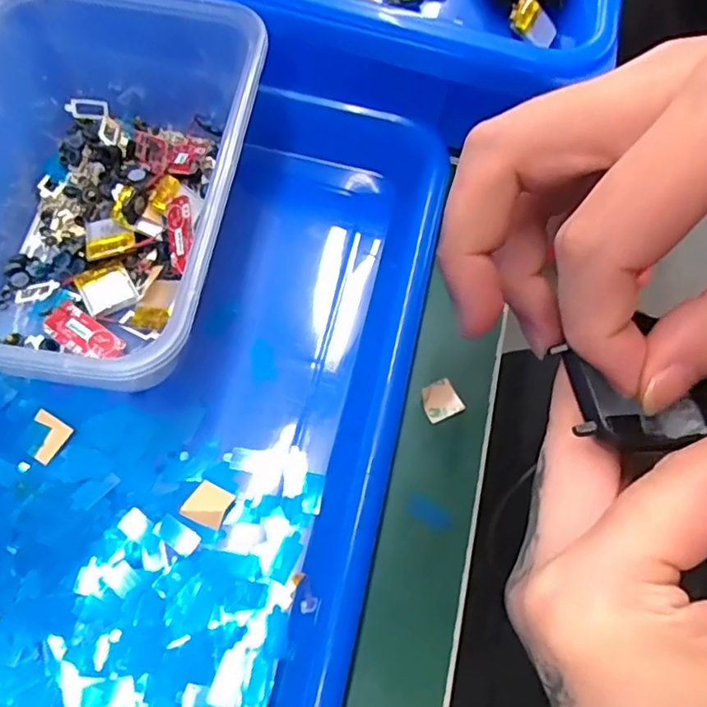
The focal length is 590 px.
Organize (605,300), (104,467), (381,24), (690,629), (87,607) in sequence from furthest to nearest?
1. (381,24)
2. (104,467)
3. (87,607)
4. (605,300)
5. (690,629)

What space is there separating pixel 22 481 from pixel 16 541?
0.065 ft

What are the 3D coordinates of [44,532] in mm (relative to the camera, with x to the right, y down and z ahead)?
(-104, 60, 197)

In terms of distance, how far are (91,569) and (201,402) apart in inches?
2.66

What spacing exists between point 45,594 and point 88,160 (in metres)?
0.178

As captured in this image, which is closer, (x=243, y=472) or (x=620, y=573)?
(x=620, y=573)

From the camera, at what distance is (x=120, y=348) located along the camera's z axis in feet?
0.739

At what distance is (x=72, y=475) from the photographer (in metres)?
0.206

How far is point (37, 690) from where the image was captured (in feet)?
0.578

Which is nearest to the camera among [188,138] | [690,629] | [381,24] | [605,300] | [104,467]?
[690,629]

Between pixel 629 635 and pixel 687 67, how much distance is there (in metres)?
0.123

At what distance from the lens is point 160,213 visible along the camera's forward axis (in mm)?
243

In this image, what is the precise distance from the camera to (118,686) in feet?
0.589

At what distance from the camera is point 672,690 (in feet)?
0.372

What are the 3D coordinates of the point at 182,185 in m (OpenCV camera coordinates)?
(-0.073, -0.071, 0.250)

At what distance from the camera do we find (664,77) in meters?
0.137

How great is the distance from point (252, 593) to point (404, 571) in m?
0.055

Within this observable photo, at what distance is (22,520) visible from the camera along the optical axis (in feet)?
0.648

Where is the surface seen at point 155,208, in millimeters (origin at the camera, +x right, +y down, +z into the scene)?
(-82, -60, 242)

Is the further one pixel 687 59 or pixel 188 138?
pixel 188 138

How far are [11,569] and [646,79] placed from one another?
0.230 m

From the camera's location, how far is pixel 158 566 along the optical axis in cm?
19.7

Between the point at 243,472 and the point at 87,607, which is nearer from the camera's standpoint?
the point at 87,607
